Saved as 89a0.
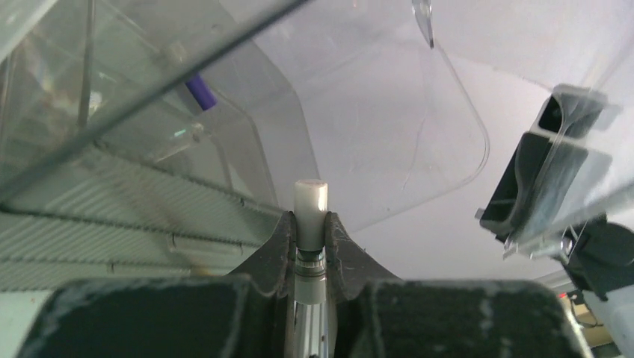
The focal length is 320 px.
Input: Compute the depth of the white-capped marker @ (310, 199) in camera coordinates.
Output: Approx. 5.3 inches
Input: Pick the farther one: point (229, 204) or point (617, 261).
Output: Point (617, 261)
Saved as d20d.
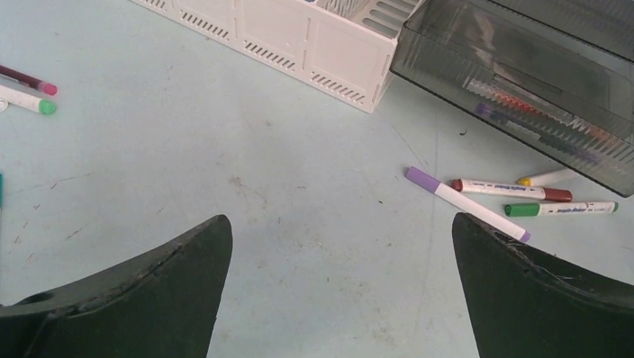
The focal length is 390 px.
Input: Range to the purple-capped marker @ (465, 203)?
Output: Approx. 13.5 inches
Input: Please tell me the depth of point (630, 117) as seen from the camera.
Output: Approx. 14.3 inches
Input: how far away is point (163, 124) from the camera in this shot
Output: Approx. 14.2 inches
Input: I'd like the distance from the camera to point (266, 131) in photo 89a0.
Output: Approx. 14.0 inches
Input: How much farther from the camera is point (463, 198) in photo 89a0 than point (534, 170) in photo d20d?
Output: 8.3 inches
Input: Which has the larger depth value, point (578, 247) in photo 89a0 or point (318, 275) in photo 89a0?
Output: Point (578, 247) in photo 89a0
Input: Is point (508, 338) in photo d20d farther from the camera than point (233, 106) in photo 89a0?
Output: Nope
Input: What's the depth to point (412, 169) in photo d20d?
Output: Approx. 14.0 inches
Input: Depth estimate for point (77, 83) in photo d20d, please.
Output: Approx. 14.7 inches
